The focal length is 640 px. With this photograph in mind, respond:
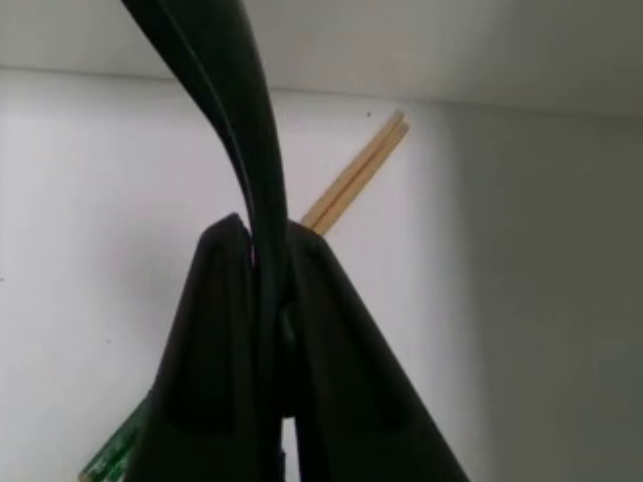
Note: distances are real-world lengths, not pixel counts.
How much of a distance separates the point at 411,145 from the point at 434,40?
0.185ft

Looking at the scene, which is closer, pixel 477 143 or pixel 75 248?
pixel 75 248

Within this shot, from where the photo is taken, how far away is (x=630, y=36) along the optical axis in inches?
11.87

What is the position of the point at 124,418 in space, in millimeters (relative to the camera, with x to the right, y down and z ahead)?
(-82, 74, 254)

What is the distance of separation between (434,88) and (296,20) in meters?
0.092

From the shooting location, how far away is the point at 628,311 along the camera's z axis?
33.9 centimetres

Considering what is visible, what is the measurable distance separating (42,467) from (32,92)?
6.42 inches

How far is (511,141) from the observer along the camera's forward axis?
0.344 m

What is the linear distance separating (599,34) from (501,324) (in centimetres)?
13.5

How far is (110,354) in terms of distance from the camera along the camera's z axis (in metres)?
0.258

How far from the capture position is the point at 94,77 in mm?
283

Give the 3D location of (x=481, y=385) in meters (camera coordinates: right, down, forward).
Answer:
(0.071, 0.067, 0.307)

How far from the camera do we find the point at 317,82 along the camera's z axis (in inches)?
12.25

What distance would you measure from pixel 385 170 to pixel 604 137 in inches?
4.91

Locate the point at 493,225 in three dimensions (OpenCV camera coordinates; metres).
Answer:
(0.081, -0.007, 0.329)

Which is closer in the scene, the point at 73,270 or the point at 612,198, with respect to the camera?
the point at 73,270

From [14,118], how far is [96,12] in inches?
2.54

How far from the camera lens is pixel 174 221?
281mm

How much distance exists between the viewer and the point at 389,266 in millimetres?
307

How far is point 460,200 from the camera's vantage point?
32.7cm

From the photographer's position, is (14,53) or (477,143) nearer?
(14,53)
